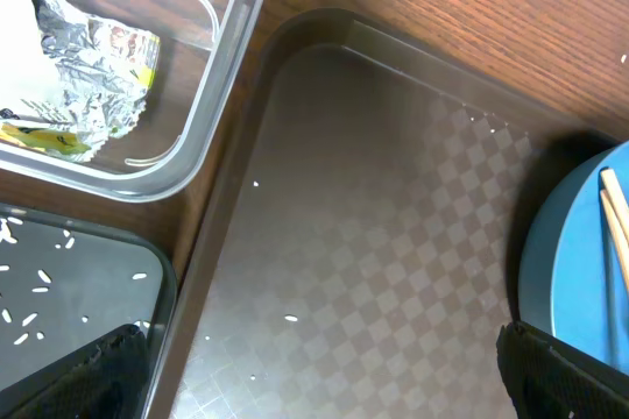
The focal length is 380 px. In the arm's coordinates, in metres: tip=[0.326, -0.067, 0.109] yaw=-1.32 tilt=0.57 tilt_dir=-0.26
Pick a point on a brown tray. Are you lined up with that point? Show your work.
Brown tray: at (359, 233)
Where the gripper would land: (253, 279)
Gap right in the image: about 0.061 m
Gap up in the image: about 0.026 m
Image right, in the arm's axes = (cos(yaw), sin(yaw)) = (cos(-1.32), sin(-1.32)) = (0.248, -0.969)
Image up, in the arm's axes = (-sin(yaw), cos(yaw)) = (0.969, 0.248)
Move = gap right * image right + gap up * image up = 0.061 * (0.248, -0.969) + 0.026 * (0.969, 0.248) = (0.040, -0.053) m
New position = tip + move = (0.326, -0.067) + (0.040, -0.053) = (0.366, -0.120) m
Length of the move = sqrt(0.040^2 + (-0.053)^2) = 0.066 m
Lined up (within 0.02 m)? 0.066 >= 0.02, so no
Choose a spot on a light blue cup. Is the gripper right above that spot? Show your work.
Light blue cup: at (574, 302)
Where the gripper would land: (253, 279)
Gap right in the image: about 0.223 m
Gap up in the image: about -0.022 m
Image right, in the arm's axes = (cos(yaw), sin(yaw)) = (cos(-1.32), sin(-1.32)) = (0.248, -0.969)
Image up, in the arm's axes = (-sin(yaw), cos(yaw)) = (0.969, 0.248)
Move = gap right * image right + gap up * image up = 0.223 * (0.248, -0.969) + (-0.022) * (0.969, 0.248) = (0.034, -0.222) m
New position = tip + move = (0.326, -0.067) + (0.034, -0.222) = (0.360, -0.289) m
Length of the move = sqrt(0.034^2 + (-0.222)^2) = 0.225 m
Lined up (within 0.02 m)? 0.225 >= 0.02, so no
